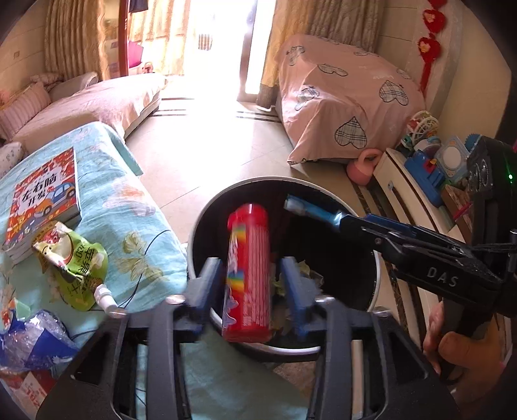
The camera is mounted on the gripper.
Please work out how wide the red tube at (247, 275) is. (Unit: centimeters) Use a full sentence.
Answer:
The width across the red tube at (247, 275) works out to 2.3 cm.
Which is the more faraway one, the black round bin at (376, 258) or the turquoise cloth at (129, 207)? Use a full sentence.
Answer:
Depth comparison of the black round bin at (376, 258) and the turquoise cloth at (129, 207): the farther is the turquoise cloth.
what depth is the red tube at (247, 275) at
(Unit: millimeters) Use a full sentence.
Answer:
The camera sees the red tube at (247, 275) at a depth of 97 mm.
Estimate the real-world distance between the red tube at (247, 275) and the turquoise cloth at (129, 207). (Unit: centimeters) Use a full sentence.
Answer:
The red tube at (247, 275) and the turquoise cloth at (129, 207) are 19.3 cm apart.
